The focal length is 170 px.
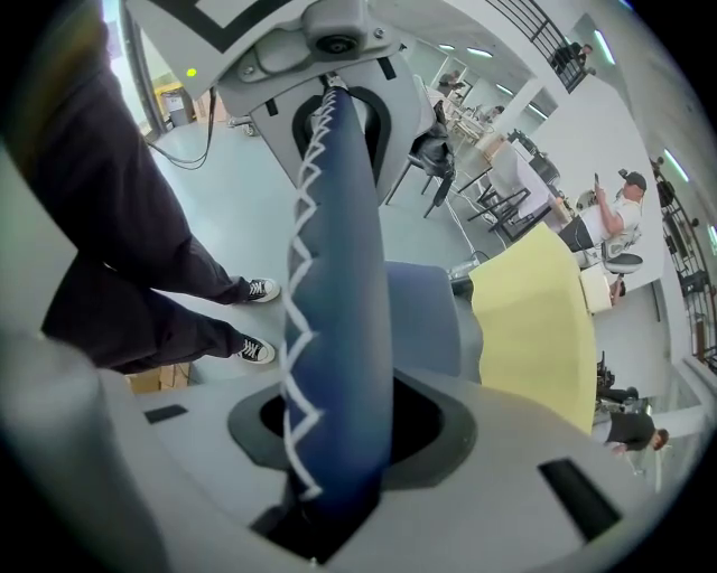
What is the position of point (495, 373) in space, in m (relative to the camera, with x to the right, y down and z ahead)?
(0.565, 0.381, 0.518)

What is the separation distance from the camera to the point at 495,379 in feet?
1.672

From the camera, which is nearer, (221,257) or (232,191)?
(221,257)

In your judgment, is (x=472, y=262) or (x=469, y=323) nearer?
(x=472, y=262)

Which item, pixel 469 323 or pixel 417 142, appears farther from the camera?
pixel 469 323

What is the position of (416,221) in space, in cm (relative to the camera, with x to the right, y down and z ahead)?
(48.7, -48.0, 129.7)

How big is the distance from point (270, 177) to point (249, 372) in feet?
4.369

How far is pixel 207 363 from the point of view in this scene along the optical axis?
24.11 inches

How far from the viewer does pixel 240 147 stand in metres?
1.174

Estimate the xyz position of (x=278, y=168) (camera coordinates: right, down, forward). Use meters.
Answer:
(-0.644, -0.919, 1.173)

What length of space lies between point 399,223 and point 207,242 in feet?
4.334

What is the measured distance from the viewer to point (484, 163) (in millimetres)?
2603

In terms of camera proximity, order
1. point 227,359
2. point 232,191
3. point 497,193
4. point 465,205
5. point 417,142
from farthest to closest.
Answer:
point 465,205, point 497,193, point 232,191, point 417,142, point 227,359

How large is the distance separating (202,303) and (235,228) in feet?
1.615

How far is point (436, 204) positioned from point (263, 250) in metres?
1.157

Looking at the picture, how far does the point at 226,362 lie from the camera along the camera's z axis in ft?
2.113

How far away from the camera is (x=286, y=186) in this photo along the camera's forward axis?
1.126 m

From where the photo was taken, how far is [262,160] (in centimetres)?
117.1

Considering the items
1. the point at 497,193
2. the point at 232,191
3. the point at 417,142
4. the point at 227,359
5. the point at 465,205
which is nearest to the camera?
the point at 227,359

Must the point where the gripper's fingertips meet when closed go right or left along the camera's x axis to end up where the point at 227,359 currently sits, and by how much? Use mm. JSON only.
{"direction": "left", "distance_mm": 612}

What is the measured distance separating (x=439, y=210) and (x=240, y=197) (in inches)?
65.76

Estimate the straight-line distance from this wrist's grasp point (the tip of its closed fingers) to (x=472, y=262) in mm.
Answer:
1011

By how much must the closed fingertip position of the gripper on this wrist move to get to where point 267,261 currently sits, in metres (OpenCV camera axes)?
(-0.499, -0.157, 0.783)

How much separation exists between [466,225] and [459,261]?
0.508 meters

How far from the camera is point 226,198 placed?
3.136 feet

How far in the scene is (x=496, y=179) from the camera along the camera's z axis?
113.6 cm

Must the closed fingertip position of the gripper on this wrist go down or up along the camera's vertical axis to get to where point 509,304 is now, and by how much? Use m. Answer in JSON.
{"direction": "down", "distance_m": 0.046}
